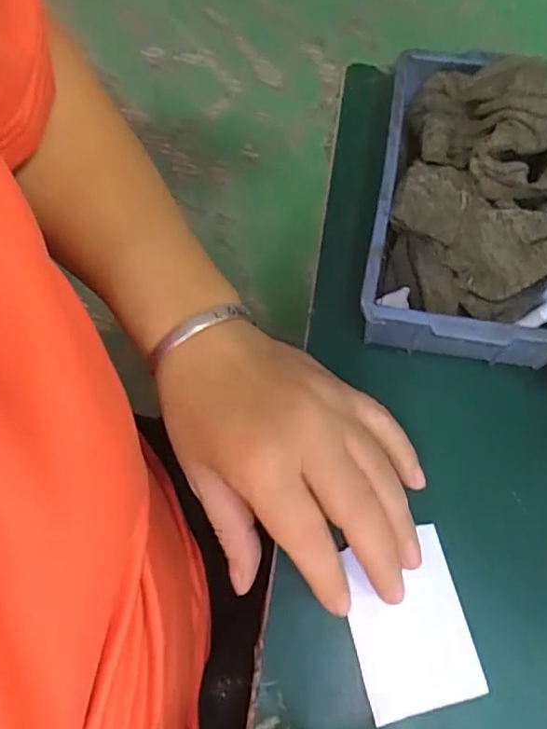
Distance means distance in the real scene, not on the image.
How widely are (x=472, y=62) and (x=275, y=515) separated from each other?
0.754 feet

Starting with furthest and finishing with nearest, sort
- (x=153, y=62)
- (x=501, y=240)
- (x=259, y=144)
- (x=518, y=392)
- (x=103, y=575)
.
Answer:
(x=153, y=62) → (x=259, y=144) → (x=518, y=392) → (x=501, y=240) → (x=103, y=575)

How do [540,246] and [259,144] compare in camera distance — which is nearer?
[540,246]

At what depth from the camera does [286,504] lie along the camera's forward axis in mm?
232

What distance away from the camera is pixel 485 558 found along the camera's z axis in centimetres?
25.6

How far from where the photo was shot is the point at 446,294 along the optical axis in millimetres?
269

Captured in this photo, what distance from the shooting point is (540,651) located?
24.2 centimetres

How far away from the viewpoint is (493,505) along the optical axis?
26.1 cm

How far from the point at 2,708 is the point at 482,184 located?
0.267m

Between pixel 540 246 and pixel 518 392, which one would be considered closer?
pixel 540 246

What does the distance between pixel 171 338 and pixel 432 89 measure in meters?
0.180

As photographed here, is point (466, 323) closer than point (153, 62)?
Yes

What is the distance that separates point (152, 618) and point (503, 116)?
0.276 metres

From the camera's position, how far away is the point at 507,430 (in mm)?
273

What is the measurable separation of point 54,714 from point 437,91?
30.6cm

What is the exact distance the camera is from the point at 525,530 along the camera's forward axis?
25.8 cm

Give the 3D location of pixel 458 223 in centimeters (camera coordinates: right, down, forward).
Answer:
(8.5, -6.4, 25.8)

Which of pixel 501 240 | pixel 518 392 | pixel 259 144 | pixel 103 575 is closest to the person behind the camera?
pixel 103 575

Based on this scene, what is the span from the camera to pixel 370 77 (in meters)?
0.347

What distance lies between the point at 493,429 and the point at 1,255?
0.218 m

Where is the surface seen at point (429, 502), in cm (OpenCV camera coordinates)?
(7.2, 6.4, 26.3)

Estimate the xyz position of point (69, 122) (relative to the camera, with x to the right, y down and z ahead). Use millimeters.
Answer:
(-92, -111, 279)

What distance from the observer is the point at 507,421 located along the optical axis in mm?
274
